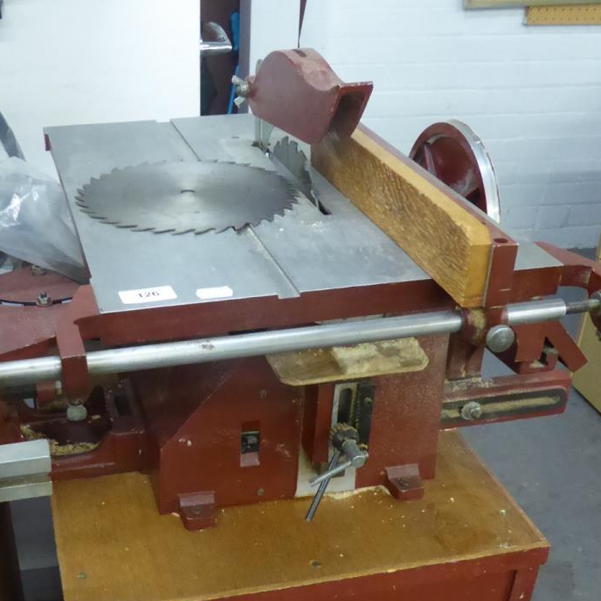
[request] How far does the camera sit from the metal saw table top @ [227, 250]?
[reply] 127cm.
[request] how long is the metal saw table top @ [227, 250] actually, not in the image
[reply] 52cm.
